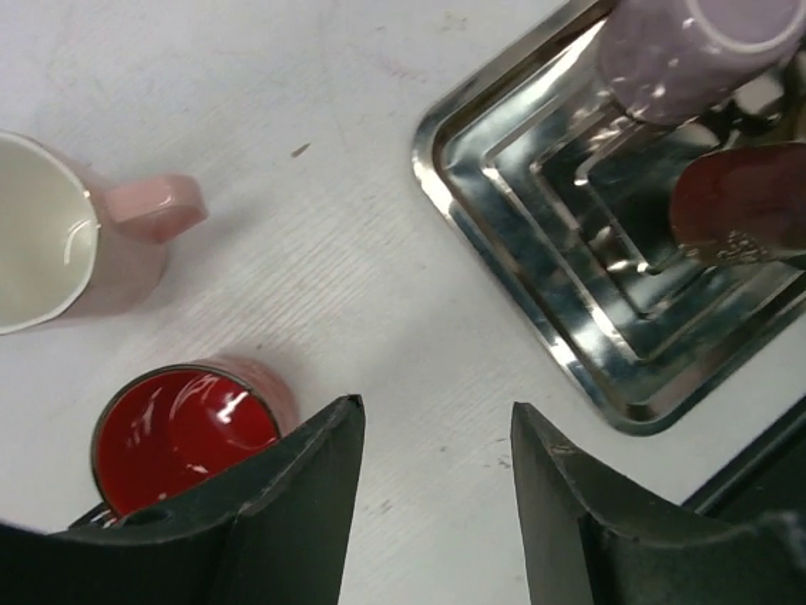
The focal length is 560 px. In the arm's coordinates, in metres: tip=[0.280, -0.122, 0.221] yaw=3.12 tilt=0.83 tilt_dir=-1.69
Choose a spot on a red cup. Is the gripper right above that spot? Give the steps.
Red cup: pixel (185, 420)
Where the gripper would land: (412, 354)
Gap right in the image ≈ -0.136 m
Gap up in the image ≈ -0.040 m
Image right, in the arm's axes = (cos(yaw), sin(yaw)) = (cos(3.12), sin(3.12)) = (-1.000, 0.022)
Image up, in the arm's axes = (-sin(yaw), cos(yaw)) = (-0.022, -1.000)
Move = gap right × image right + gap up × image up = -0.136 × (-1.000, 0.022) + (-0.040) × (-0.022, -1.000) = (0.137, 0.037) m
Goal = tip + move = (0.280, -0.122) + (0.137, 0.037) = (0.417, -0.085) m
Distance to move = √(0.137² + 0.037²) = 0.142 m
Lined up (within 0.02 m)? 0.142 ≥ 0.02, so no
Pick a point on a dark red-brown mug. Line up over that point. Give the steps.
Dark red-brown mug: pixel (748, 205)
Where the gripper would land: (412, 354)
Gap right in the image ≈ 0.168 m
Gap up in the image ≈ 0.083 m
Image right, in the arm's axes = (cos(yaw), sin(yaw)) = (cos(3.12), sin(3.12)) = (-1.000, 0.022)
Image up, in the arm's axes = (-sin(yaw), cos(yaw)) = (-0.022, -1.000)
Move = gap right × image right + gap up × image up = 0.168 × (-1.000, 0.022) + 0.083 × (-0.022, -1.000) = (-0.170, -0.079) m
Goal = tip + move = (0.280, -0.122) + (-0.170, -0.079) = (0.110, -0.201) m
Distance to move = √((-0.170)² + (-0.079)²) = 0.187 m
Lined up before moving (within 0.02 m)? 0.187 ≥ 0.02, so no
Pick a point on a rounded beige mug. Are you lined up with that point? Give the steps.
Rounded beige mug: pixel (71, 252)
Where the gripper would land: (412, 354)
Gap right in the image ≈ -0.201 m
Gap up in the image ≈ 0.060 m
Image right, in the arm's axes = (cos(yaw), sin(yaw)) = (cos(3.12), sin(3.12)) = (-1.000, 0.022)
Image up, in the arm's axes = (-sin(yaw), cos(yaw)) = (-0.022, -1.000)
Move = gap right × image right + gap up × image up = -0.201 × (-1.000, 0.022) + 0.060 × (-0.022, -1.000) = (0.200, -0.064) m
Goal = tip + move = (0.280, -0.122) + (0.200, -0.064) = (0.480, -0.186) m
Distance to move = √(0.200² + (-0.064)²) = 0.210 m
Lined up (within 0.02 m)? 0.210 ≥ 0.02, so no
